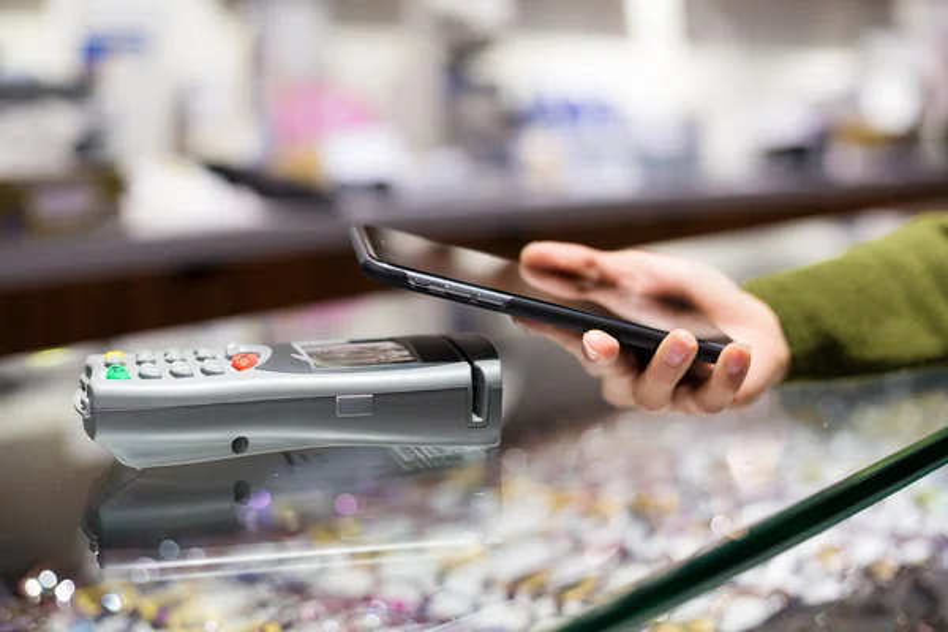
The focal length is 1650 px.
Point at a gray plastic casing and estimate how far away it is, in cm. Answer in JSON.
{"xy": [299, 403], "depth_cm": 64.2}
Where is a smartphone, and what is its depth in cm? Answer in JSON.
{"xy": [523, 293], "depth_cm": 66.4}
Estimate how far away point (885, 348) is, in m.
0.800
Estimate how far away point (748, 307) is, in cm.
79.5
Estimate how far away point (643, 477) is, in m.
0.663
